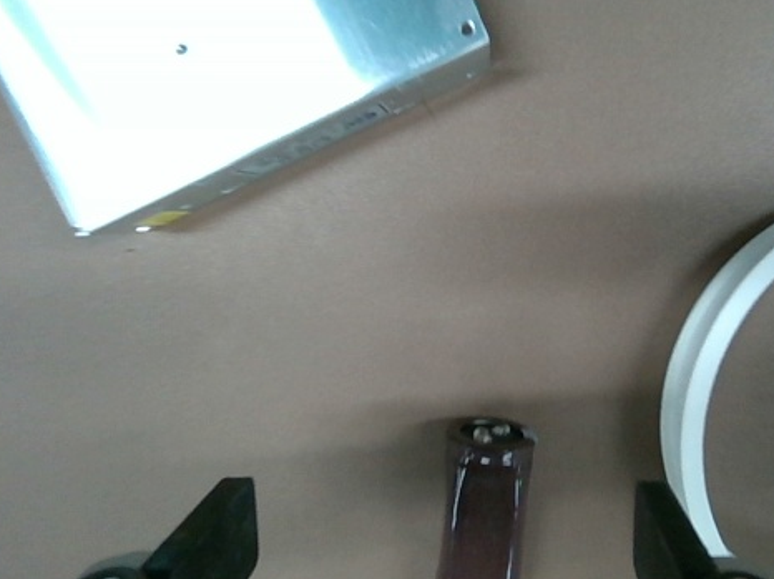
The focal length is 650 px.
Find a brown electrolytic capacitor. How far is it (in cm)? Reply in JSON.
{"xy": [489, 448], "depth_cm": 20.2}
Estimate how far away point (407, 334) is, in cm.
22.4
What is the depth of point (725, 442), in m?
0.227
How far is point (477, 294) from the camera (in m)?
0.222
